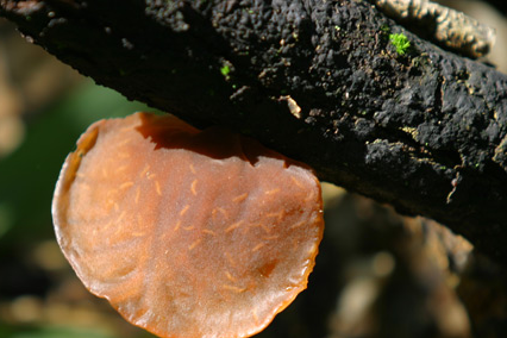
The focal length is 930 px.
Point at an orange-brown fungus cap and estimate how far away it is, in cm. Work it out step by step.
Position in the image: (187, 225)
Opposite edges: (58, 182), (311, 268)
Apparent size = sqrt((311 - 58)**2 + (268 - 182)**2) = 267 px
Physical size ~ 4.0 cm
Distance = focal length * physical size / apparent size = 930 * 4.0 / 267 = 13.9 cm
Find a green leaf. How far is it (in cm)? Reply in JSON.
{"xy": [32, 173], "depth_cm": 24.6}
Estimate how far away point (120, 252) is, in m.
0.142
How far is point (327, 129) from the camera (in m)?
0.137
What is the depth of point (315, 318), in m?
0.221
